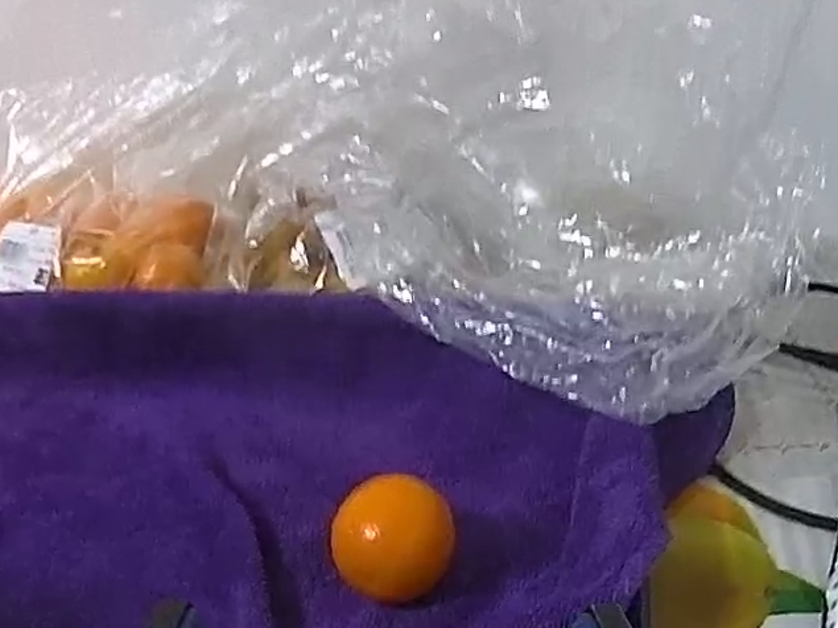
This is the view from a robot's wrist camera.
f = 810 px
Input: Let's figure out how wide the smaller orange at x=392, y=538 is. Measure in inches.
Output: 1.2
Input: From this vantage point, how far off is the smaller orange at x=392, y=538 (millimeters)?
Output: 196
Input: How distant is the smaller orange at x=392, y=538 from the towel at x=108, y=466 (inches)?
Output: 4.5
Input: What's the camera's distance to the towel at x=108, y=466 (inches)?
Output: 10.2
